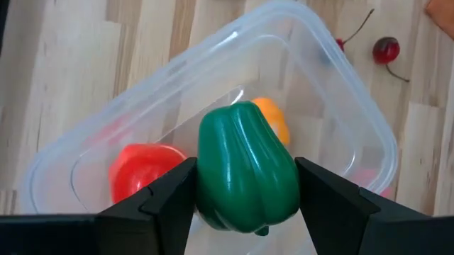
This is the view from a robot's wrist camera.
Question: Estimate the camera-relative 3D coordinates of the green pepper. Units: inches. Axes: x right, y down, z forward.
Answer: (0.3, 0.8, 3.3)

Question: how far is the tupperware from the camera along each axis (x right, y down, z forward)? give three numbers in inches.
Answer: (1.6, -2.6, 8.2)

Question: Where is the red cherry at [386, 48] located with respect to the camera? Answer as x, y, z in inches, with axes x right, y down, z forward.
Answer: (5.7, -2.9, 8.2)

